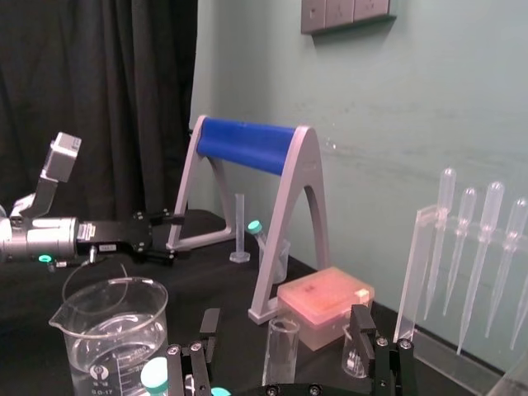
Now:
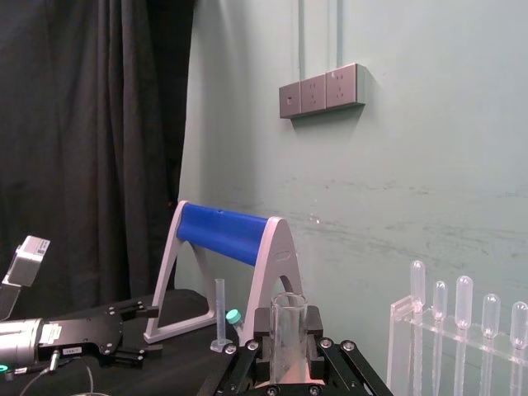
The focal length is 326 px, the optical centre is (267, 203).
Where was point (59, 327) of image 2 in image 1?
[93, 227]
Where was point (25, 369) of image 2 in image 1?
[64, 263]
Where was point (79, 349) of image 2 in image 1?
[114, 246]
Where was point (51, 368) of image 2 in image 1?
[91, 260]
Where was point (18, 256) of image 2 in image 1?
[54, 150]
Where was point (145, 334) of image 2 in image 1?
[167, 244]
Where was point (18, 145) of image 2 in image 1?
[22, 58]
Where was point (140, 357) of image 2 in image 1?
[171, 256]
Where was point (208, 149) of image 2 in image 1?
[220, 71]
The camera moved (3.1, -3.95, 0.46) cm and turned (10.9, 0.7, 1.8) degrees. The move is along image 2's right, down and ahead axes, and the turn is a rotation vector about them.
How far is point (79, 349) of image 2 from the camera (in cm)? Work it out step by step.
Same point in image 1: (114, 246)
Lens distortion: small
Corrected for the turn = (114, 246) rotated by (-10.9, -0.7, -1.8) degrees = (104, 317)
Shift in y = 317 − 349 = -32 px
Pixels from centre = 317 − 203 = 114 px
Depth = (focal length × move down − pixels from centre × move ahead) / shift = (326 × (-3.95) − 114 × 0.46) / (-32) = (-1287.7 − 52.44) / (-32) = -1340.14 / (-32) = 41.9 cm
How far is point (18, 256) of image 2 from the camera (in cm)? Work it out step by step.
Same point in image 1: (54, 150)
Lens distortion: small
Corrected for the turn = (54, 150) rotated by (-10.9, -0.7, -1.8) degrees = (50, 219)
Shift in y = 219 − 256 = -37 px
Pixels from centre = 219 − 203 = 16 px
Depth = (focal length × move down − pixels from centre × move ahead) / shift = (326 × (-3.95) − 16 × 0.46) / (-37) = (-1287.7 − 7.36) / (-37) = -1295.06 / (-37) = 35.0 cm
